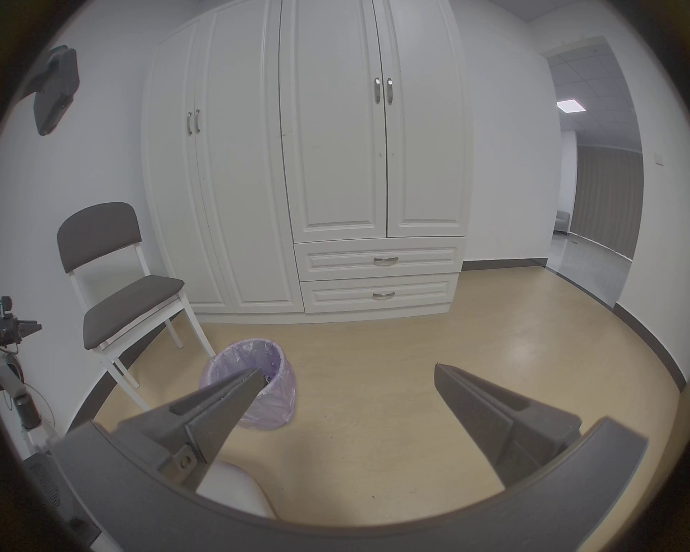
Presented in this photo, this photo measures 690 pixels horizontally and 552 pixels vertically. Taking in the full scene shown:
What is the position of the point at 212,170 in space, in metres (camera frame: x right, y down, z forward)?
(-0.557, -0.446, 0.617)

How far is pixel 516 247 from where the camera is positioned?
1.368m

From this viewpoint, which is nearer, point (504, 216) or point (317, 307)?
point (317, 307)

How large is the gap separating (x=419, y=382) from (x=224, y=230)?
3.389 feet

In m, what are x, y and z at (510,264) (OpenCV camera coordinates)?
(1.598, -0.116, 1.431)

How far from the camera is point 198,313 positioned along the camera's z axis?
95.1cm

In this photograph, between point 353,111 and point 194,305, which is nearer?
point 353,111

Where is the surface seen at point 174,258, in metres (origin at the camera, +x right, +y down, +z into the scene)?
(-0.922, -0.096, 0.782)

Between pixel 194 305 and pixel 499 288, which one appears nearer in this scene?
pixel 194 305

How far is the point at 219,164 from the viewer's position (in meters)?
0.608

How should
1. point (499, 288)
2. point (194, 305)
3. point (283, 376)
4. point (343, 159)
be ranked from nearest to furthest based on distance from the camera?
point (283, 376) < point (343, 159) < point (194, 305) < point (499, 288)

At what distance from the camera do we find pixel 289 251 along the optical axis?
2.604ft

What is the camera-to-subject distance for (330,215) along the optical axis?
73.2 centimetres

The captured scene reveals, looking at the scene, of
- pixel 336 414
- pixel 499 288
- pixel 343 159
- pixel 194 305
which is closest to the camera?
pixel 336 414

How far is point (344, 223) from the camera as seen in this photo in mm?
747

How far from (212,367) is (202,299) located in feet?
2.120

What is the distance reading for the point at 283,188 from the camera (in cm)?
67.6

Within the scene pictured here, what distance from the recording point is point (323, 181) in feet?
2.206

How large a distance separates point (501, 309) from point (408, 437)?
38.28 inches

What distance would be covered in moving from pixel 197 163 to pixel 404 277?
1076 mm

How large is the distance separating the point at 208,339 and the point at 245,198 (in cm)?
77.0

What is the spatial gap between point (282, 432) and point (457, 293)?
49.28 inches

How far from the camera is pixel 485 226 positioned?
1295 mm
